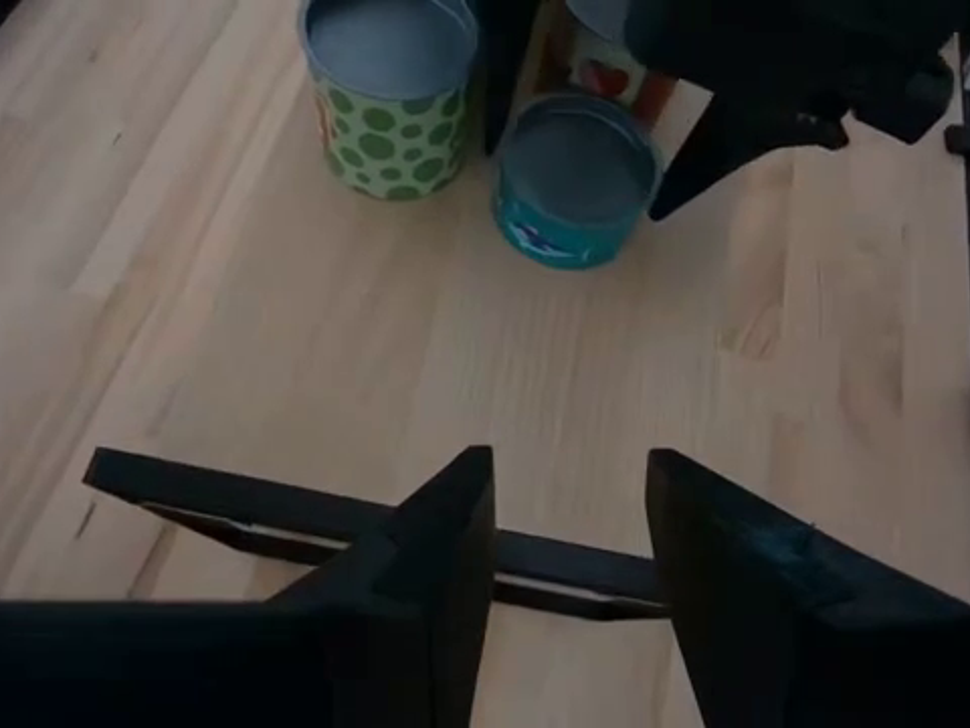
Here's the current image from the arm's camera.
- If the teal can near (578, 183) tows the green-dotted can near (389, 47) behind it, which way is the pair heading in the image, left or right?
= right
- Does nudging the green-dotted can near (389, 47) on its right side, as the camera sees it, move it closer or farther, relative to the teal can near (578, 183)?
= farther
